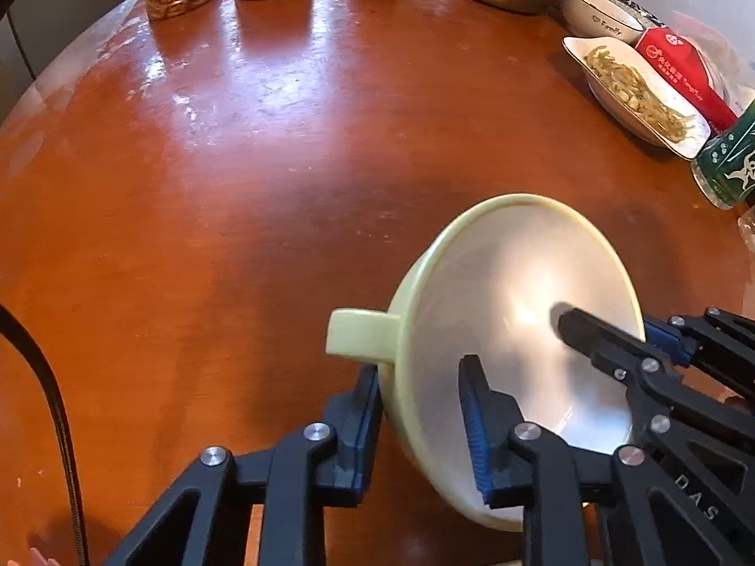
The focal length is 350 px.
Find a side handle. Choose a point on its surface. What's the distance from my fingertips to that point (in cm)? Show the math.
Where the fingertips would meet: at (423, 366), depth ≈ 13.1 cm
Side handle: at (360, 336), depth ≈ 8.7 cm
Ahead = object depth − fingertip depth = 8.7 − 13.1 = -4.4 cm
Right of the fingertips ≈ -1.6 cm
Down from the fingertips ≈ -1.9 cm
Distance = √(ahead² + right² + down²) = √((-4.4)² + (-1.6)² + (-1.9)²) = 5.1 cm
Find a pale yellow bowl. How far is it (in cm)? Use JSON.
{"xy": [506, 310], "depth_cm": 14.6}
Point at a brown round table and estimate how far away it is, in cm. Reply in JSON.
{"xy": [257, 164], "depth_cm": 17.2}
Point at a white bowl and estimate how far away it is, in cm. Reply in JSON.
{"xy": [596, 17], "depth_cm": 27.7}
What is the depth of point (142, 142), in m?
0.16
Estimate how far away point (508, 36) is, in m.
0.29
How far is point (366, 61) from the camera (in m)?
0.22
